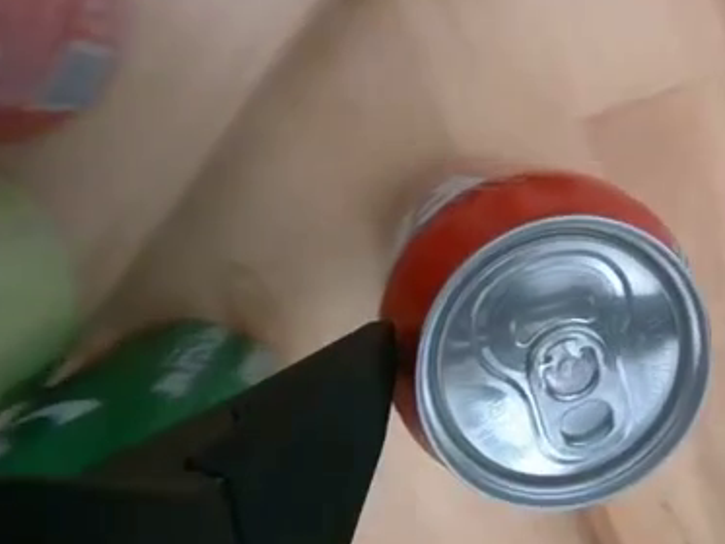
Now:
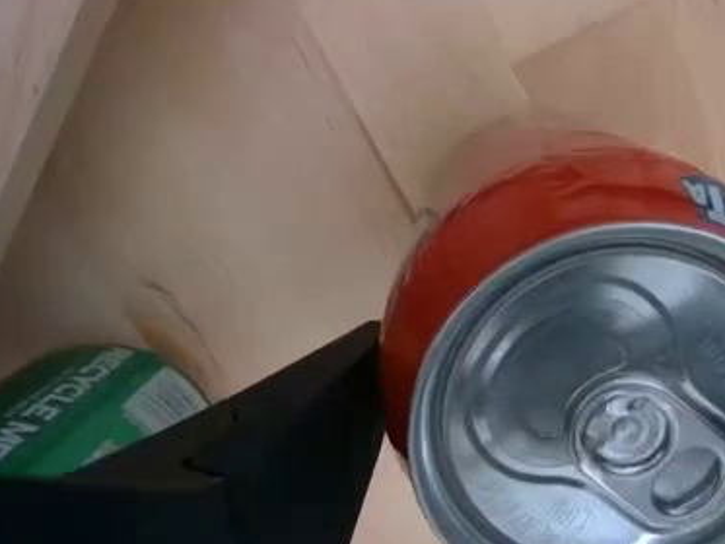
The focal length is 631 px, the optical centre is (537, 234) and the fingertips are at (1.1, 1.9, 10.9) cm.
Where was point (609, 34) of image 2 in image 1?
[655, 106]
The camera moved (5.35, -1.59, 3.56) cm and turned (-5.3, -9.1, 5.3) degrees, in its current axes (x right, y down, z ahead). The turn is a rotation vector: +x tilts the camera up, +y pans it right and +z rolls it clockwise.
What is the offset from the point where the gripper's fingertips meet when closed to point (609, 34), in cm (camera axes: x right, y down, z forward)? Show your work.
Match in image 1: (655, 106)
Lens distortion: small
With the camera's turn undone = (655, 106) rotated by (5.3, 9.1, -5.3) degrees = (751, 21)
Disparity in x = 751 - 609 = 142 px
Pixels from centre = 751 - 537 = 214 px
Depth = (focal length * move right - pixels from centre * move ahead) / disparity = (631 * 5.35 - 214 * 3.56) / 142 = (3375.85 - 761.84) / 142 = 2614.01 / 142 = 18.4 cm
Right of the camera = (x - centre x) * depth / focal length = (609 - 537) * 18.4 / 631 = 2.1 cm
Down from the camera = (y - centre y) * depth / focal length = (34 - 234) * 18.4 / 631 = -5.8 cm
From the fingertips = (right, down, depth) - fingertips = (2.1, -5.8, 18.4) - (1.1, 1.9, 10.9) = (1.0, -7.7, 7.5) cm
Is that point where the fingertips would close? no
